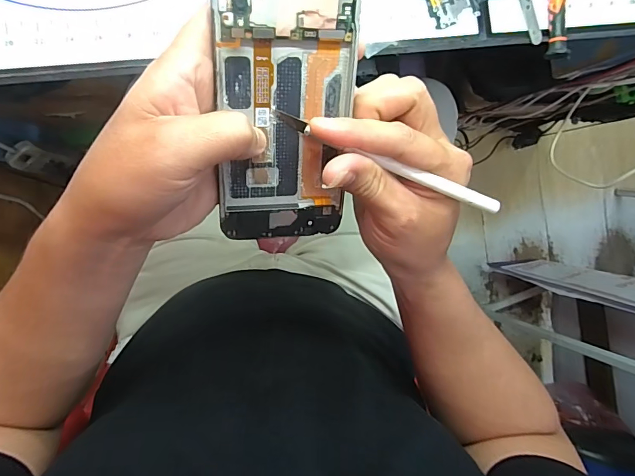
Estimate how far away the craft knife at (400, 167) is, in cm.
22.2
